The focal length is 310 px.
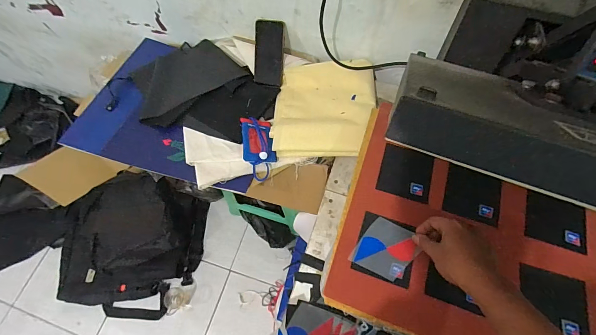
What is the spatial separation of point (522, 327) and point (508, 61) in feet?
1.434

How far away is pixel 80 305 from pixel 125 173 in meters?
0.552

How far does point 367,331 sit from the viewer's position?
57.5 cm

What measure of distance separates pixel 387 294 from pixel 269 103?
53.3 cm

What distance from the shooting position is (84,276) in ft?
3.934

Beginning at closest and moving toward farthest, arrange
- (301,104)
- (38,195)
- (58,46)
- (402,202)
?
1. (402,202)
2. (301,104)
3. (58,46)
4. (38,195)

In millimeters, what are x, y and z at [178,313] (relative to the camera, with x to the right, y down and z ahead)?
(-448, 543, 1154)

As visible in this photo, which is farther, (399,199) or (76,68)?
(76,68)

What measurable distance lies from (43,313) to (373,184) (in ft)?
4.719

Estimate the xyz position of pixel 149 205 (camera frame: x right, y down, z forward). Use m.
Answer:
(-0.591, 0.151, 1.216)

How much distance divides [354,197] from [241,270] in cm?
83.7

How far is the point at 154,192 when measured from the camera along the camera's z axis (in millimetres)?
1236

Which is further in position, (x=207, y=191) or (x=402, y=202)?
(x=207, y=191)

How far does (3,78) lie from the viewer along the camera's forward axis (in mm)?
1605

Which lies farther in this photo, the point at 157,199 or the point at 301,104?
the point at 157,199

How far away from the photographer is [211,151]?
2.419 feet

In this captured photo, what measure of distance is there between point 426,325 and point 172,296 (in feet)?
3.311

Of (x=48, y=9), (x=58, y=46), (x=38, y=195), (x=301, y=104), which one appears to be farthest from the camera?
(x=38, y=195)

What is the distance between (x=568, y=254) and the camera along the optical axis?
0.481 meters

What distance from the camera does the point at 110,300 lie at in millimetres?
1172

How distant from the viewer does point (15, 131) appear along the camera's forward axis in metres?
1.545

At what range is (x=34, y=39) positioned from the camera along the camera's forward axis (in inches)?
47.72

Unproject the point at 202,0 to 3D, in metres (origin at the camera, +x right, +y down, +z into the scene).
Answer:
(-0.253, -0.441, 0.804)
